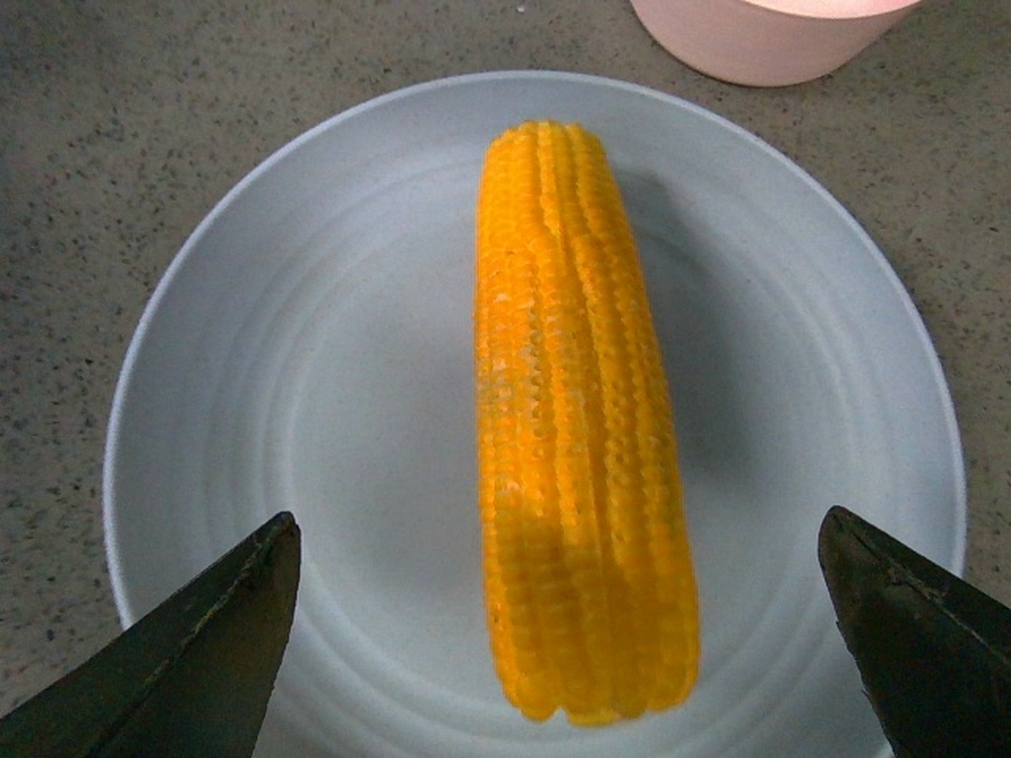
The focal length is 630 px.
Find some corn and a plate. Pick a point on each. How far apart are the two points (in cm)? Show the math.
Corn: pixel (591, 596), depth ~ 13.0 cm
Plate: pixel (296, 379), depth ~ 18.5 cm
Gap across the image ~ 9.2 cm
Depth gap = 18.5 - 13.0 = 5.5 cm
Total distance = sqrt(gap across the image**2 + depth gap**2) = sqrt(9.2**2 + 5.5**2) = 10.7 cm
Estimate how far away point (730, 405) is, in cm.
19.2
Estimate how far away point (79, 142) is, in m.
0.211
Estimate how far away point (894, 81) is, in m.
0.242
